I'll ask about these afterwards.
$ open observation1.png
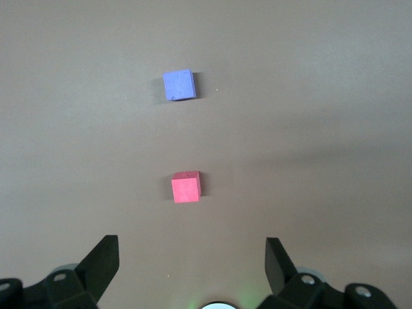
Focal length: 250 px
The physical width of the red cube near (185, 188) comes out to 6.7 centimeters.
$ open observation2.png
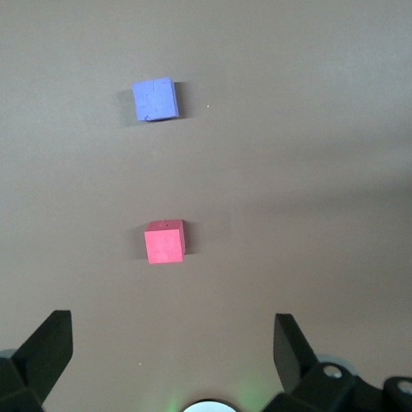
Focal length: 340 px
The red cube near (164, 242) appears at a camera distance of 58.6 centimeters.
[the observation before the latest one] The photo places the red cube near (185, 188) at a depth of 59.2 centimeters.
